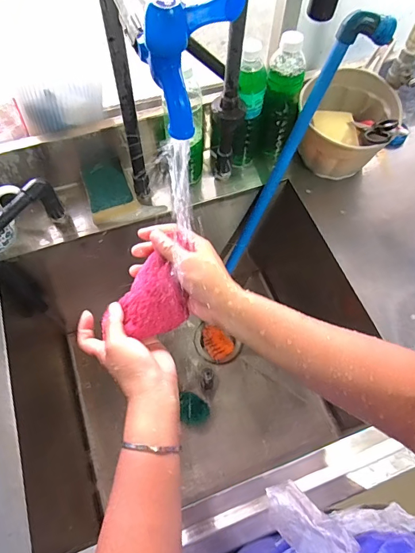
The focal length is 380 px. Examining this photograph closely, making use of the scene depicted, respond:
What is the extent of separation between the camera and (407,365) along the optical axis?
1.119 feet

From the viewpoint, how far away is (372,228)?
2.111 ft

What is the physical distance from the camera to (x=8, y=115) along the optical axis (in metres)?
0.67

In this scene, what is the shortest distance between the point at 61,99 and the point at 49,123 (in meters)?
0.05

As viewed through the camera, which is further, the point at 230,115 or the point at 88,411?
the point at 88,411

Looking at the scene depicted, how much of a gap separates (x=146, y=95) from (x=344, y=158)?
1.379 feet

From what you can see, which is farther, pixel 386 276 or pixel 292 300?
pixel 292 300

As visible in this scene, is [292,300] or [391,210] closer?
[391,210]

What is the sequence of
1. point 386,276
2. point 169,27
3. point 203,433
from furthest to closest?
1. point 203,433
2. point 386,276
3. point 169,27

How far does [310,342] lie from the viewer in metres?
0.37

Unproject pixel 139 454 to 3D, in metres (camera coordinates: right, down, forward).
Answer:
(-0.063, 0.166, 0.353)

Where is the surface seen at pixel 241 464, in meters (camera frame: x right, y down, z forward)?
(0.073, 0.398, 0.806)

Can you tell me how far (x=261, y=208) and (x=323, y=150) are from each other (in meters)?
0.14

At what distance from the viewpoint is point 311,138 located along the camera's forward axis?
0.62 m

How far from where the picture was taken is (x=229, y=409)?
2.816 ft

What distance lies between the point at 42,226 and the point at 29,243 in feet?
0.12

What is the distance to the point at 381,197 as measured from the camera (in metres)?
0.67

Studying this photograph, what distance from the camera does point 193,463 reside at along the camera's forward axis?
0.81 metres

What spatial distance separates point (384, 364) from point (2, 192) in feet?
1.84

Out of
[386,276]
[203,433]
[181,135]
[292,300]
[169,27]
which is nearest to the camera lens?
[169,27]

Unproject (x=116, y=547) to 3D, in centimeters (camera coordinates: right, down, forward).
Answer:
(-7.7, 22.8, 31.9)

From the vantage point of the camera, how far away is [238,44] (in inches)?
18.89

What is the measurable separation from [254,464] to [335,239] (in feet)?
1.65
